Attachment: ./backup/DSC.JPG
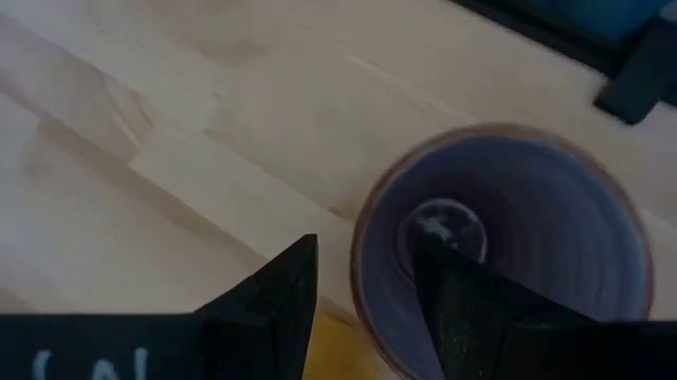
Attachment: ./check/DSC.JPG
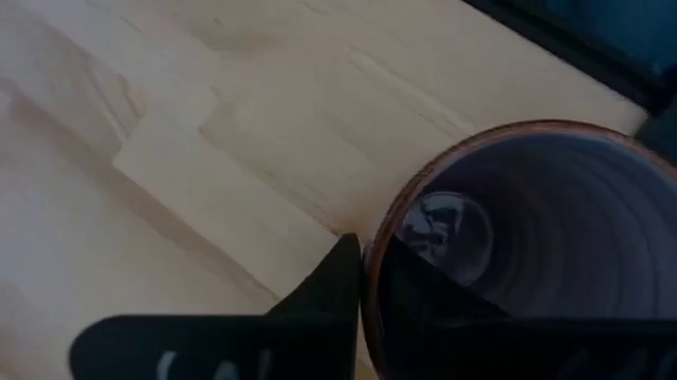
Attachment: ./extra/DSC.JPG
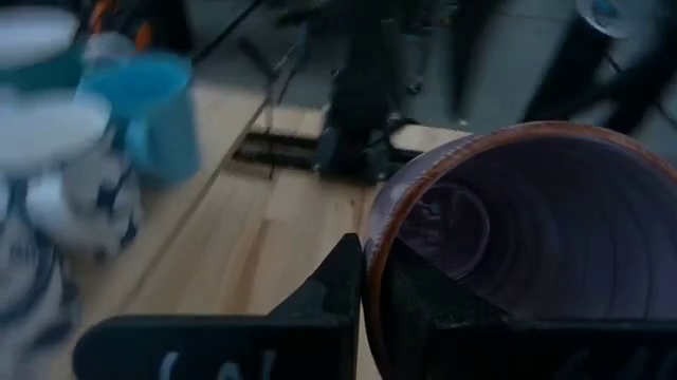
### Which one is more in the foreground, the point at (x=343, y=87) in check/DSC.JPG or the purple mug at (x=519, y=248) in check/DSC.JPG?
purple mug at (x=519, y=248) in check/DSC.JPG

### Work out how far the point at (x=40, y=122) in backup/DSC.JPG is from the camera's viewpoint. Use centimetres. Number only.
24.9

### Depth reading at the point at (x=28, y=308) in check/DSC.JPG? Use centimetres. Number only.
20.7

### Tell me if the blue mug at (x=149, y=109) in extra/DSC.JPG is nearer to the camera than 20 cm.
no

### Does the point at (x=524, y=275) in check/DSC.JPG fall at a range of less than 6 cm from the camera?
no

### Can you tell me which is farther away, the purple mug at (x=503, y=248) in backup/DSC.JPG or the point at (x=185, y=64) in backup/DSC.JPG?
point at (x=185, y=64) in backup/DSC.JPG

